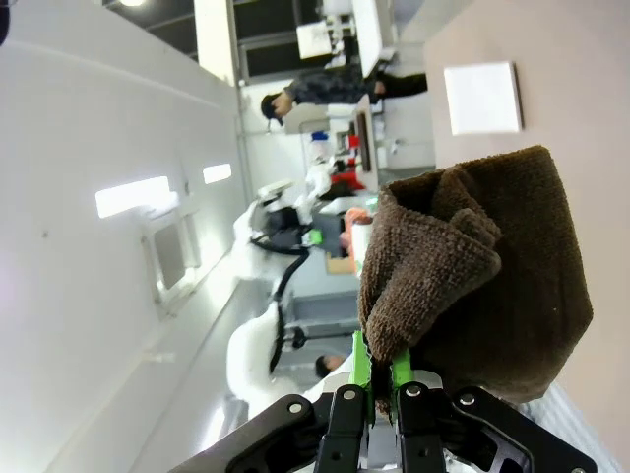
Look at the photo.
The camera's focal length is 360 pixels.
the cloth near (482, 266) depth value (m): 0.105
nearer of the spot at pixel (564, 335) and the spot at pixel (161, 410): spot at pixel (564, 335)
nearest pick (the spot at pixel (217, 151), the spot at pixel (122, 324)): spot at pixel (122, 324)
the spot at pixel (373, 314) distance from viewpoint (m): 0.123
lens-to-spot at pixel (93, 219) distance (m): 2.095
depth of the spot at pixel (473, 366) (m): 0.137
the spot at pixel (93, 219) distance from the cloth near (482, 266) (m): 2.498
